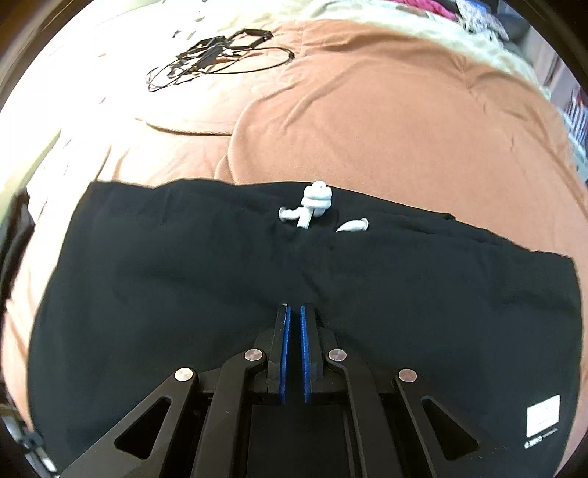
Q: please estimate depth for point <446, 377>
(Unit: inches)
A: 3.5 inches
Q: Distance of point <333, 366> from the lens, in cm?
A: 7.0 centimeters
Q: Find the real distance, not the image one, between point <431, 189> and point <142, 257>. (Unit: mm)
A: 225 millimeters
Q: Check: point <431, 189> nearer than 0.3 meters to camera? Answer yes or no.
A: yes
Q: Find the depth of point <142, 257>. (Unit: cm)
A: 11.0 centimeters
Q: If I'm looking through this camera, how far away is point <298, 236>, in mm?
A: 129 millimeters
